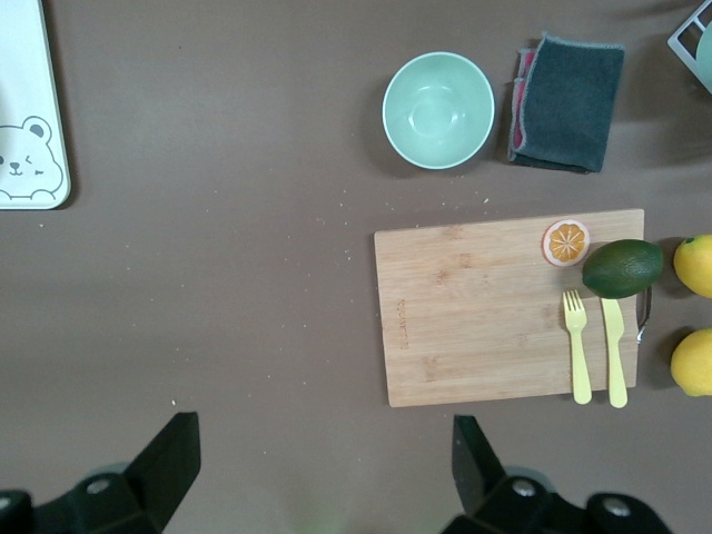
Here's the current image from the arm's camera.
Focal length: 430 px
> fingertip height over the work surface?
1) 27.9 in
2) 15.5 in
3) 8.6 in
2) 15.5 in
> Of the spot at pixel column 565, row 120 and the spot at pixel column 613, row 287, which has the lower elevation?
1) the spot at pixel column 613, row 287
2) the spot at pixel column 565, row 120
2) the spot at pixel column 565, row 120
